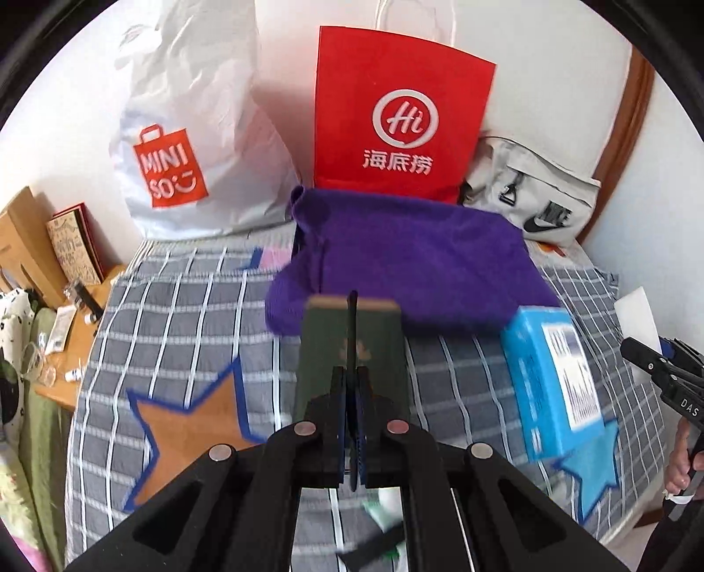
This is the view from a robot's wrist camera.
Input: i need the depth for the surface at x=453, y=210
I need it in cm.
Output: about 38.2 cm
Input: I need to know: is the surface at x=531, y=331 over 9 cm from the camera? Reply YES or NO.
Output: YES
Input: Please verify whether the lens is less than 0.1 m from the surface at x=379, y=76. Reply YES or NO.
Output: NO
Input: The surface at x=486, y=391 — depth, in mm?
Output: about 243 mm
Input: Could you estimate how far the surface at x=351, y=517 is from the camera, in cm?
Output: about 16.7 cm
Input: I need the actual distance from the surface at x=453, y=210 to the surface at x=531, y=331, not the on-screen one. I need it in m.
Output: about 0.235 m
